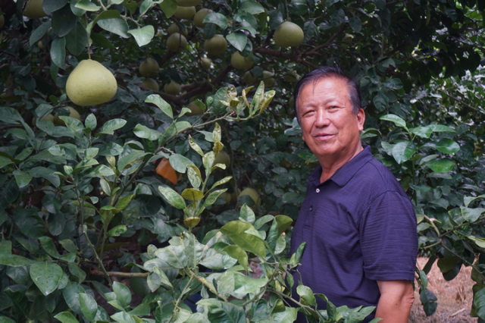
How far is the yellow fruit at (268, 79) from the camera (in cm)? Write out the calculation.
Edge pixels: (268, 70), (268, 87)
True size ~ 11.1 cm
Apparent size = 87 - 70 = 17 px
Focal length ~ 420 px
Depth = focal length * true size / apparent size = 420 * 11.1 / 17 = 274.2 cm
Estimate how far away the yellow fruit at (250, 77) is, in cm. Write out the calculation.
Edge pixels: (249, 70), (249, 85)
True size ~ 9.3 cm
Apparent size = 85 - 70 = 15 px
Depth = focal length * true size / apparent size = 420 * 9.3 / 15 = 260.4 cm
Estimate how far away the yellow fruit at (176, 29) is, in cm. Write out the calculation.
Edge pixels: (167, 29), (187, 30)
True size ~ 14.1 cm
Apparent size = sqrt((187 - 167)**2 + (30 - 29)**2) = 20 px
Depth = focal length * true size / apparent size = 420 * 14.1 / 20 = 296.1 cm
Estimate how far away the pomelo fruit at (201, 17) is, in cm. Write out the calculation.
Edge pixels: (207, 8), (195, 26)
True size ~ 11.0 cm
Apparent size = sqrt((207 - 195)**2 + (26 - 8)**2) = 22 px
Depth = focal length * true size / apparent size = 420 * 11.0 / 22 = 210.0 cm
